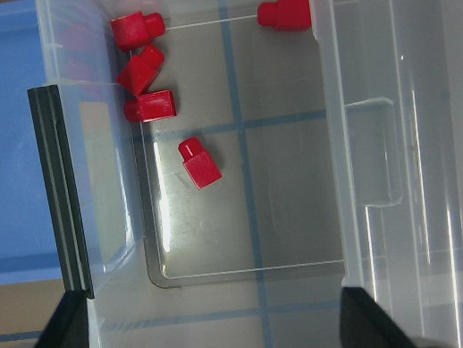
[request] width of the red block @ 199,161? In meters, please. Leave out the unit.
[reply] 0.032
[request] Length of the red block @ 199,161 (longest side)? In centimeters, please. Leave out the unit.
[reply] 5.7
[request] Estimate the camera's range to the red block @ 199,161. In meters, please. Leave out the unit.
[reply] 0.470
